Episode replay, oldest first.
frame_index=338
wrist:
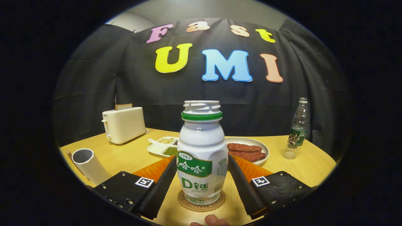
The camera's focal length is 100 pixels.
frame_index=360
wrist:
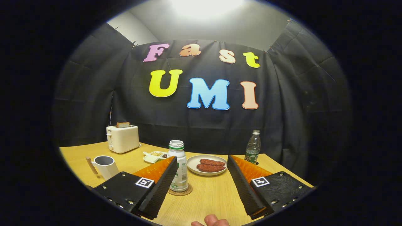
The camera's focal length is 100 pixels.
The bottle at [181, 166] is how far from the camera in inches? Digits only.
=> 8.9
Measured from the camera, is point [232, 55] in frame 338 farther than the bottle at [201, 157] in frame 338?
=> Yes
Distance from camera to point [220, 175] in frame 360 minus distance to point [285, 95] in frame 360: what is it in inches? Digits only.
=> -14.4
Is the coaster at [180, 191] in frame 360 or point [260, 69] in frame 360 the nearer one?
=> coaster at [180, 191] in frame 360
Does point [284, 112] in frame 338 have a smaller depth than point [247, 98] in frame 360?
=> Yes
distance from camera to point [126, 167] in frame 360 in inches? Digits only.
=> 12.0
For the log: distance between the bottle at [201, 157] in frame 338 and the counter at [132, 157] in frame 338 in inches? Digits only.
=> 12.9
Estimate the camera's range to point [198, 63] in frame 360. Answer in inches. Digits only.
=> 35.2
